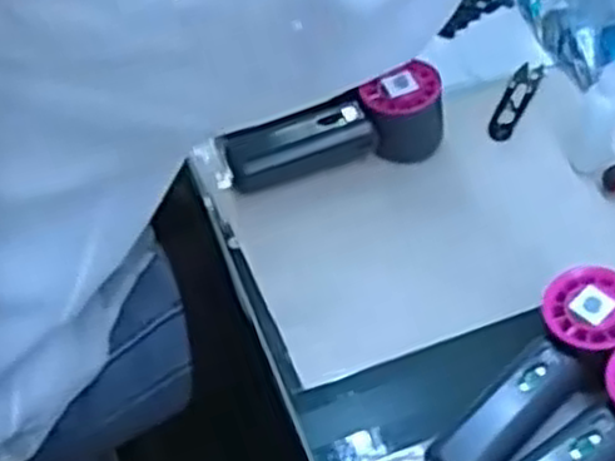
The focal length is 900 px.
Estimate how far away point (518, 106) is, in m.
0.70
